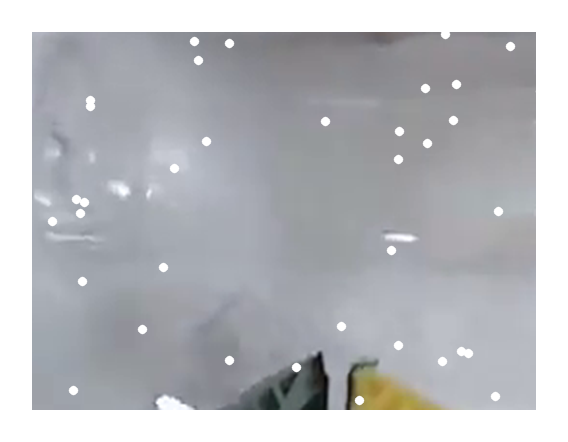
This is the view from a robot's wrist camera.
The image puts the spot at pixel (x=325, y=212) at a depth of 16.3cm.
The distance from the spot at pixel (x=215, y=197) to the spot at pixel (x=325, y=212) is 2.1cm.
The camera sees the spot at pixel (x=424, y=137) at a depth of 15.9cm.
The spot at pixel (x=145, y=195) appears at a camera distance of 17.1cm.
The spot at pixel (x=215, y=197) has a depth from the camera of 16.8cm.
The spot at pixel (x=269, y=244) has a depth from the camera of 16.6cm.
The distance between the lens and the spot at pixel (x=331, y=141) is 16.2cm.
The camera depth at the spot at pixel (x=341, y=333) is 16.3cm.
